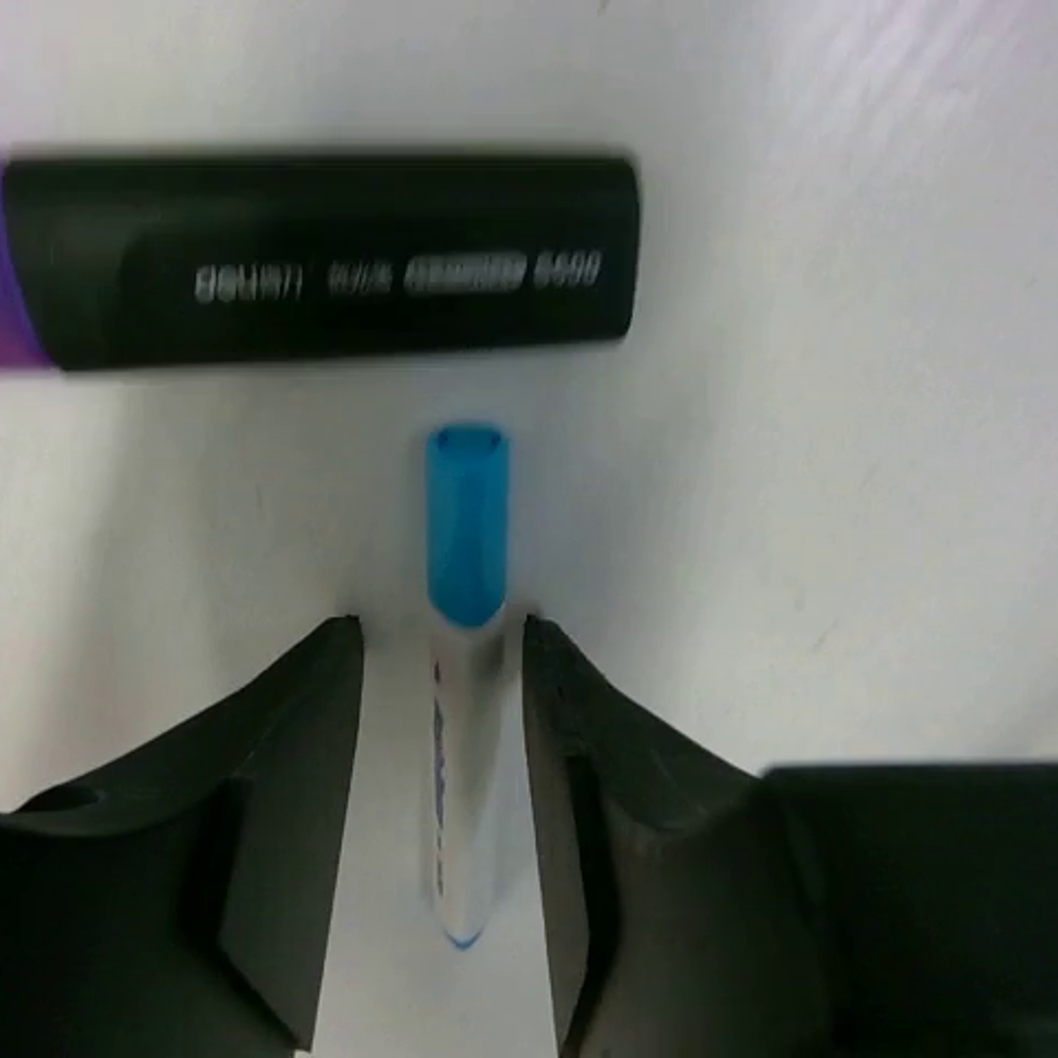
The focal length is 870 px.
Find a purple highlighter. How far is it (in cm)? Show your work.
Pixel: (31, 263)
Opposite edges: (197, 158), (201, 363)
Size in pixels = √((201 - 197)² + (363 - 158)²) = 205 px
True size ≈ 2.3 cm
Depth = focal length · true size / size in pixels = 870 · 2.3 / 205 = 9.8 cm
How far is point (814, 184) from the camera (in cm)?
10.8
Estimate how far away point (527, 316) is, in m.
0.106
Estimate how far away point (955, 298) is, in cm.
11.6
